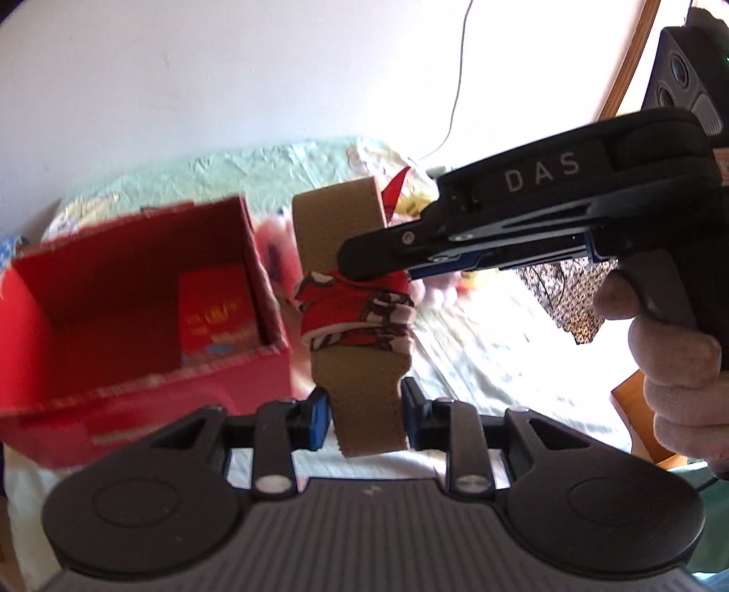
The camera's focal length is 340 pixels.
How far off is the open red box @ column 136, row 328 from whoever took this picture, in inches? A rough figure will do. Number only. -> 13
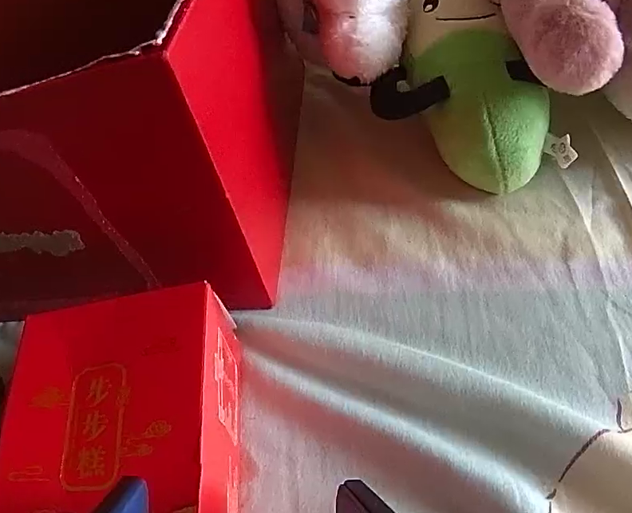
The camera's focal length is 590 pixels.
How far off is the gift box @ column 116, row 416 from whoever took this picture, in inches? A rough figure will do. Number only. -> 7
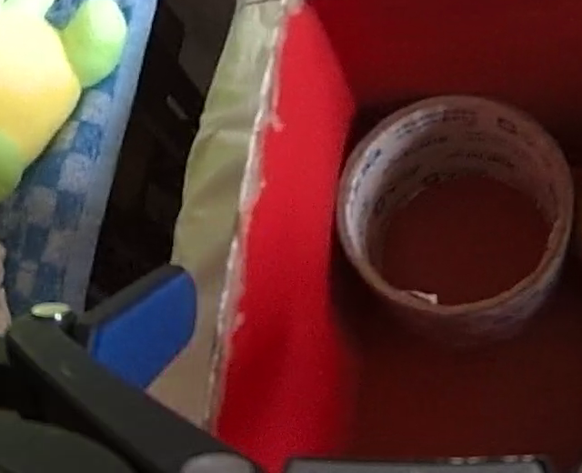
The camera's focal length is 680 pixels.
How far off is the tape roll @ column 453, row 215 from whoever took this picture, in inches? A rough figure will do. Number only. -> 11
